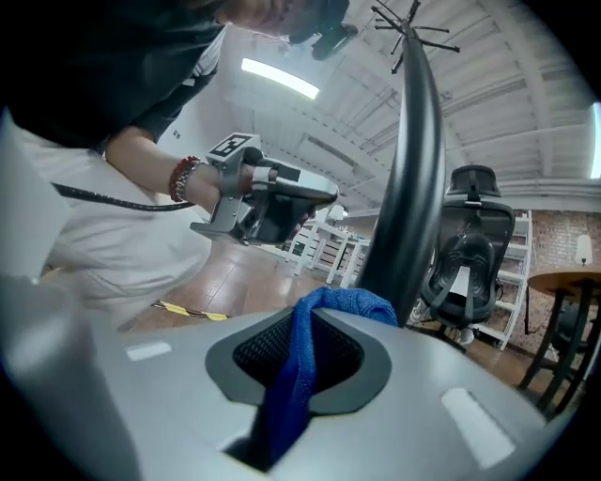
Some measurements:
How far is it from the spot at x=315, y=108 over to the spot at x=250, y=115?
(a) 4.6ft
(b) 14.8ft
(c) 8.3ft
(c)
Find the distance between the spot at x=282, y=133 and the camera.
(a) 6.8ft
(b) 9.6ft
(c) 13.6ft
(c)
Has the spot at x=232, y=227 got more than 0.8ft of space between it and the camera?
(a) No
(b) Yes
(a)
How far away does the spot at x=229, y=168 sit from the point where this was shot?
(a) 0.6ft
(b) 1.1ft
(a)
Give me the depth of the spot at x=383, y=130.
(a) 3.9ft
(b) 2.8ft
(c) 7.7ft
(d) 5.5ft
(c)
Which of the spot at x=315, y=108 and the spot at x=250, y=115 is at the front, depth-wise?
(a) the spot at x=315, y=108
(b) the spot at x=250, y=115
(a)
